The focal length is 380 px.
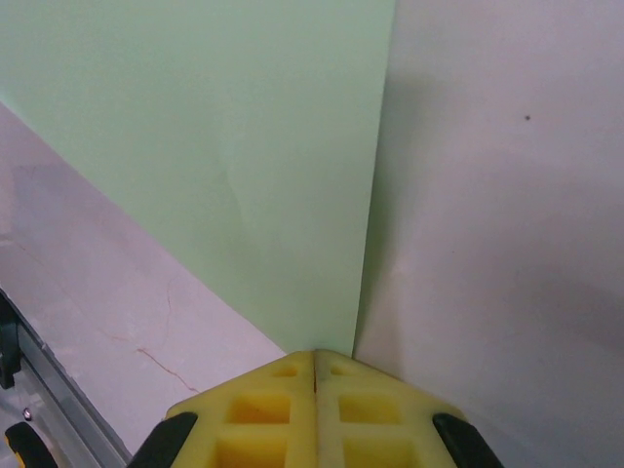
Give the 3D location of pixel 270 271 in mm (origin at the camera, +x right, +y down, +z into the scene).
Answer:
(-10, 10, 101)

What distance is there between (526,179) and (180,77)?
0.091 m

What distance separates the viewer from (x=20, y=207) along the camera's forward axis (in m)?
0.209

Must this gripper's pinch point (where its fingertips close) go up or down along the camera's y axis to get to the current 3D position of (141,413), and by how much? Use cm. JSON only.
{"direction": "down", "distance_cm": 4.4}

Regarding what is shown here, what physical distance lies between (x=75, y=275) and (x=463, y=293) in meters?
0.178

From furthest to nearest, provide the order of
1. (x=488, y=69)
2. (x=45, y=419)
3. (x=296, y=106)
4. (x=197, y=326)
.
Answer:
(x=45, y=419), (x=197, y=326), (x=296, y=106), (x=488, y=69)

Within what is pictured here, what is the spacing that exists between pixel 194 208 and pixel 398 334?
0.230 ft

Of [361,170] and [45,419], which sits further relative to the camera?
[45,419]

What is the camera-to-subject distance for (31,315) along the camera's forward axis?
0.234m

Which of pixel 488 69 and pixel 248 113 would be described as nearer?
pixel 488 69

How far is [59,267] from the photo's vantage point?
0.191 metres

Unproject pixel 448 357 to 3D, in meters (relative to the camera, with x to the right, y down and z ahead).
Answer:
(0.027, 0.024, 0.074)

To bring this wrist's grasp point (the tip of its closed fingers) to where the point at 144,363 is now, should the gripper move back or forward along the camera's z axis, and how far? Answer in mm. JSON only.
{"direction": "forward", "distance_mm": 59}

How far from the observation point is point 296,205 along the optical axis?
0.091m

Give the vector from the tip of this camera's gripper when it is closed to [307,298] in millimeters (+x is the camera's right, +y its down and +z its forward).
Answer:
(-2, -18, 1)

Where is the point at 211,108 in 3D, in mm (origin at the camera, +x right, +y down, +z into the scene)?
(-26, -33, 101)

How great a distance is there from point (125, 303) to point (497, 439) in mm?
138

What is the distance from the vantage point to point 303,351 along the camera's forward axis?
0.298ft

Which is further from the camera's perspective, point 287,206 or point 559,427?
point 287,206

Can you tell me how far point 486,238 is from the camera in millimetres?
65

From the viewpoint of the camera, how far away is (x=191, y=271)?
0.399ft

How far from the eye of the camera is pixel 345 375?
3.07 inches

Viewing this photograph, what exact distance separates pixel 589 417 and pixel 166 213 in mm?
117

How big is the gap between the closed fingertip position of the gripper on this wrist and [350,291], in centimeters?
2.3

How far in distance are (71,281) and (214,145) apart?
0.129 metres

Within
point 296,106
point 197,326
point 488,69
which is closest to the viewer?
point 488,69

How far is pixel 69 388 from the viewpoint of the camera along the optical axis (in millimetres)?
217
